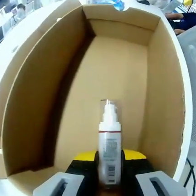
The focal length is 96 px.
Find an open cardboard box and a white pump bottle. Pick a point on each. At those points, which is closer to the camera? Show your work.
Open cardboard box: pixel (29, 95), depth ~ 8.0 cm
White pump bottle: pixel (109, 145), depth ~ 10.4 cm
Compare the depths: 8.0 < 10.4
Closer: open cardboard box
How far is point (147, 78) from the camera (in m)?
0.160
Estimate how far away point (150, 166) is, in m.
0.068
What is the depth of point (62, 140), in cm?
12.8
